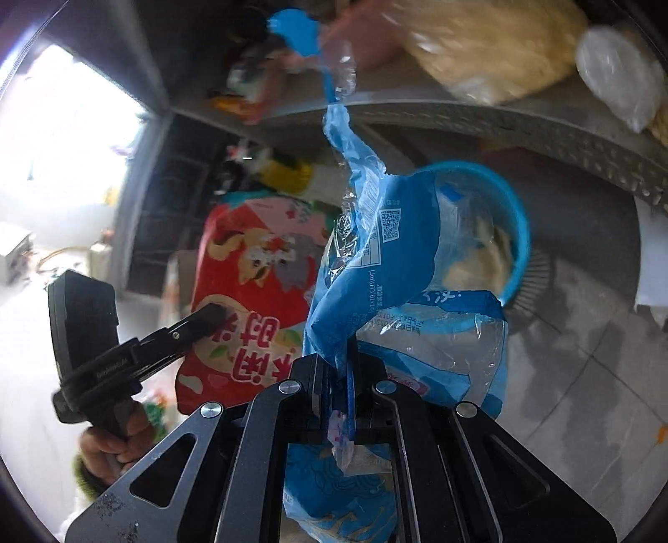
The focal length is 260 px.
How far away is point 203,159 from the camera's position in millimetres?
1201

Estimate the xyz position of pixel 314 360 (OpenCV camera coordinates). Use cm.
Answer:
(-1.1, 3.1, 9.4)

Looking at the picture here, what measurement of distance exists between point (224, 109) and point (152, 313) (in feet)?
3.515

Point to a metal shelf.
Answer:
[521,125]

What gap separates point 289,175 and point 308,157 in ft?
0.387

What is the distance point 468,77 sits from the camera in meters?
0.147

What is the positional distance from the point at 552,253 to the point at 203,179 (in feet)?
5.230

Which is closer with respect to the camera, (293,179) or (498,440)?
(498,440)

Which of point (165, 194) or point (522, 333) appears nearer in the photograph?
point (522, 333)

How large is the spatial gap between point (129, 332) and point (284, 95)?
3.876 feet

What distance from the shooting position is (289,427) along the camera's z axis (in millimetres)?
65

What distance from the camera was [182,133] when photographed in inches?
40.43

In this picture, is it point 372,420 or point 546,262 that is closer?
point 372,420

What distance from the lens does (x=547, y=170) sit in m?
0.331

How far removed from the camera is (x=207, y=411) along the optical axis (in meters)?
0.062

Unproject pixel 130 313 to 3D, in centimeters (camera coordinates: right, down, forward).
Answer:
(-108.8, 18.9, 97.6)

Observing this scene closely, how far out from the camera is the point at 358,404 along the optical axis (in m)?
0.073

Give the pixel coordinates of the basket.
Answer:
[518,233]

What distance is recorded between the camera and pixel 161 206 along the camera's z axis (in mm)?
1229
